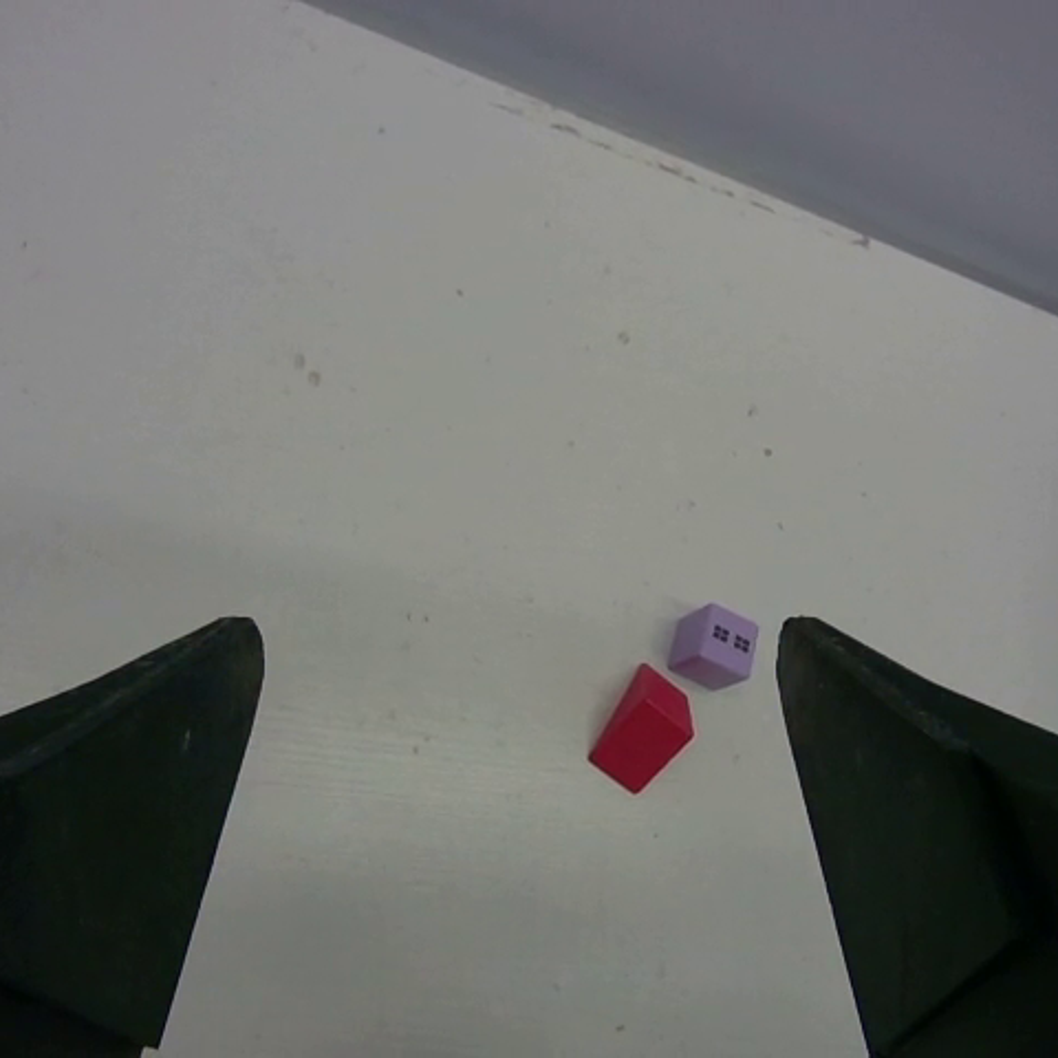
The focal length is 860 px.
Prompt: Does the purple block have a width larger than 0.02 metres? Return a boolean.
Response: true

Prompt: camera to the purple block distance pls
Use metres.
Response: 0.412 metres

